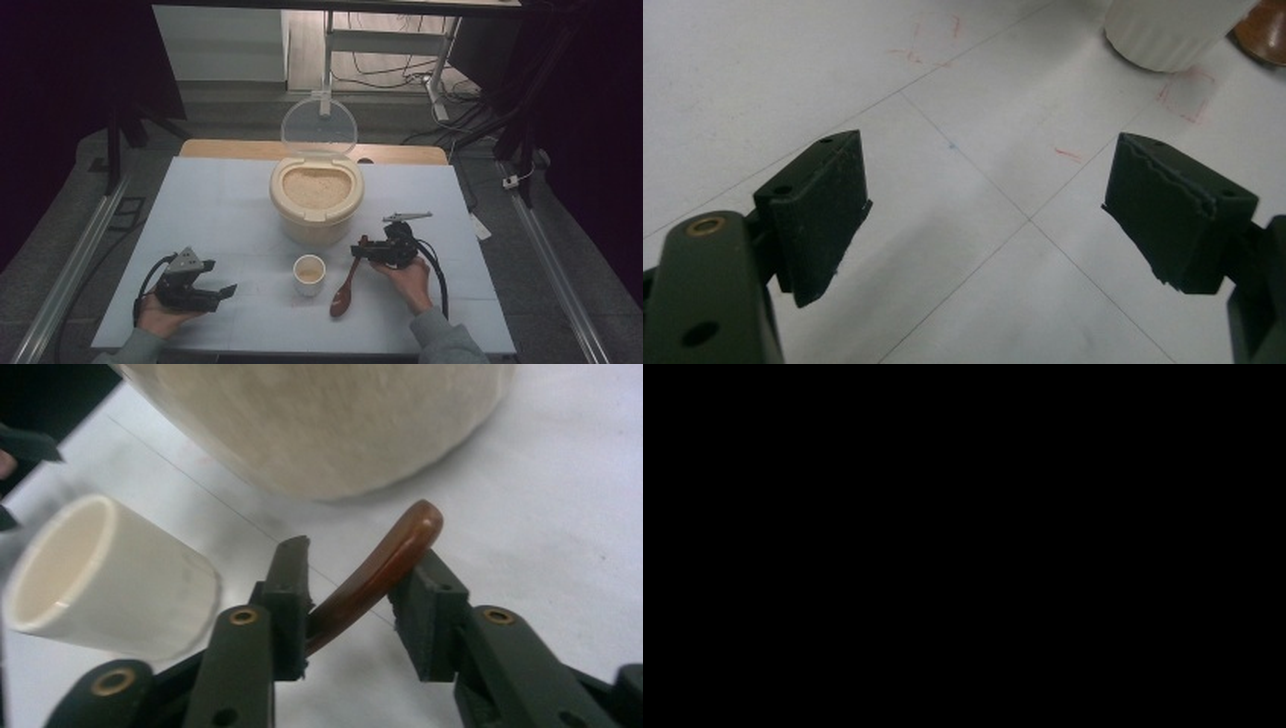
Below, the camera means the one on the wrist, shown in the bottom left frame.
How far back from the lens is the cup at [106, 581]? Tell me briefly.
The camera is 125 millimeters from the cup at [106, 581].

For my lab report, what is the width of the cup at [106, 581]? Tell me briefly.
I'd put it at 60 millimeters.

